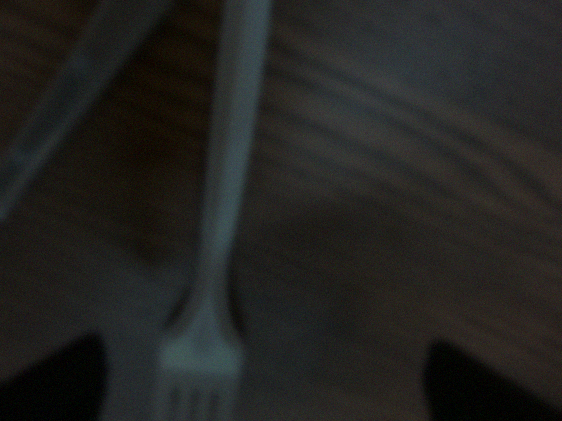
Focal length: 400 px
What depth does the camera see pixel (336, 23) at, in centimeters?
Approx. 9.8 centimeters.
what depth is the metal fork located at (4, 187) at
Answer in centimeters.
Approx. 10.5 centimeters.
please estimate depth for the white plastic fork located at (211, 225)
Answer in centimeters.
Approx. 11.1 centimeters.
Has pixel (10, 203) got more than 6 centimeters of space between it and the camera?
Yes.
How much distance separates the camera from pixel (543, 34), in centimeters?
Approx. 10.2 centimeters.
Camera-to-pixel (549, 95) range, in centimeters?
Approx. 10.6 centimeters.
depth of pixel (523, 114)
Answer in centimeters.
Approx. 10.8 centimeters.
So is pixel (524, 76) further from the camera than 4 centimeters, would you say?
Yes.
